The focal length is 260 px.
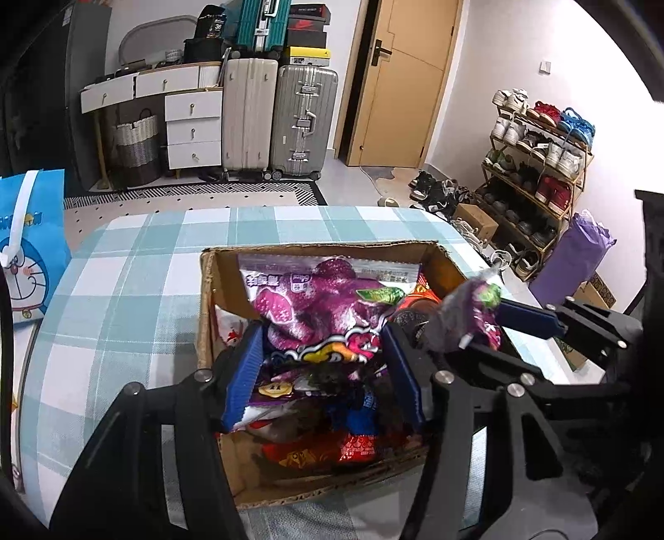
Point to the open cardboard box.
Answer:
(206,315)

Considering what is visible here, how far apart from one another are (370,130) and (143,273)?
2.687 m

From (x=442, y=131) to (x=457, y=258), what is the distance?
277.1cm

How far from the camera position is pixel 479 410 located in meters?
0.059

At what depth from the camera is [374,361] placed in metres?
0.115

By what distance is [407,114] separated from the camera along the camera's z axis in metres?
2.445

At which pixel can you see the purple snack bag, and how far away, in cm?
(315,299), 12.3 cm

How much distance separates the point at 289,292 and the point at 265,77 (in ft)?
6.561

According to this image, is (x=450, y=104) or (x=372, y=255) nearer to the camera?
(x=372, y=255)

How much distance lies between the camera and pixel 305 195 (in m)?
1.950

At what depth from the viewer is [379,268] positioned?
0.500ft

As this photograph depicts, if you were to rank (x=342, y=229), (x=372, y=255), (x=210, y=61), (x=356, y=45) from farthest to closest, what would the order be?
(x=356, y=45)
(x=210, y=61)
(x=342, y=229)
(x=372, y=255)

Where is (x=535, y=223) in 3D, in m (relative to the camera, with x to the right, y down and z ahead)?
(1.602, -0.281, 1.438)

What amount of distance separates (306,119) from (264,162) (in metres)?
0.497

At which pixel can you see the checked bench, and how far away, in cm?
(124, 290), 31.0 cm

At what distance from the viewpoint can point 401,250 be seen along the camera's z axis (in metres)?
0.279

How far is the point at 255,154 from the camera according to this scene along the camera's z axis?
1923 millimetres

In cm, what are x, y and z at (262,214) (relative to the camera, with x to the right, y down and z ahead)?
(-13.2, -10.0, 53.0)

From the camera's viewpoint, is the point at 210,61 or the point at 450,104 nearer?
the point at 210,61

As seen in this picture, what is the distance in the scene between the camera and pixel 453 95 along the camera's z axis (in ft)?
7.368
